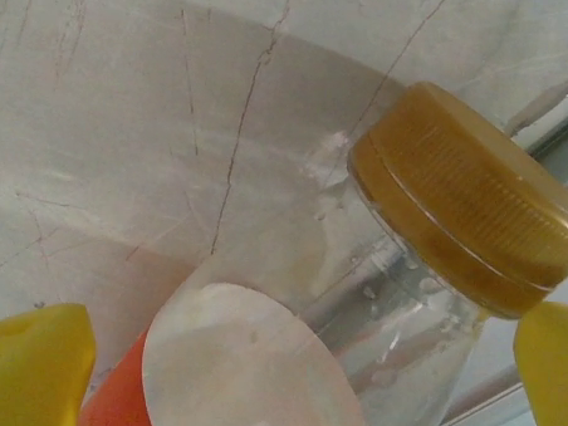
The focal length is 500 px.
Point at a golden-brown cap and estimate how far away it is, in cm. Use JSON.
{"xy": [486, 216], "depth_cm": 6.7}
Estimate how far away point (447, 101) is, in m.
0.081
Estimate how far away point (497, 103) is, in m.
0.103
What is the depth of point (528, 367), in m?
0.090
